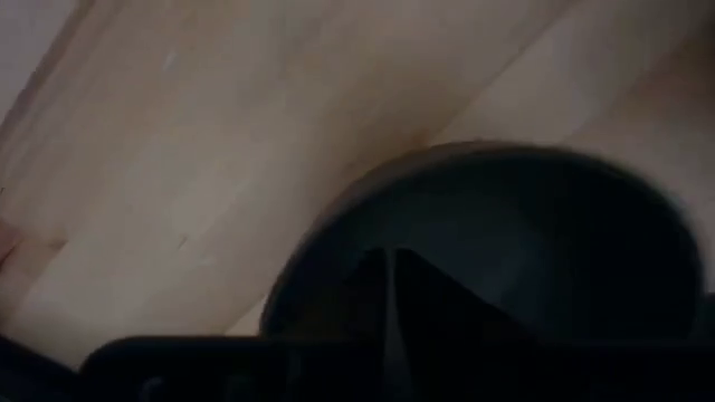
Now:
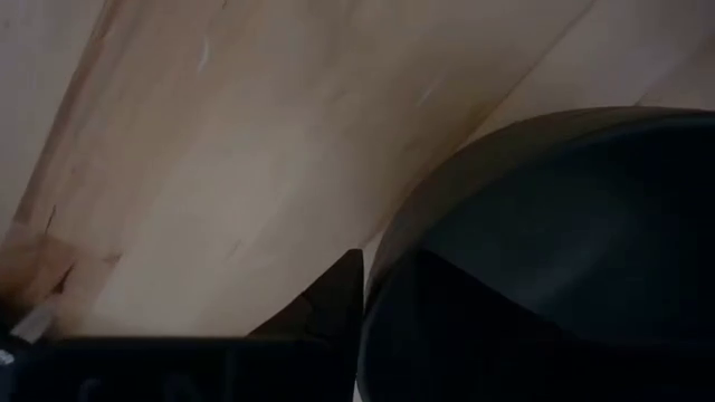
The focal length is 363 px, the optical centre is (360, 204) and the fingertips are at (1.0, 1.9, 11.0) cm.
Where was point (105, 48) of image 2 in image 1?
[79, 32]
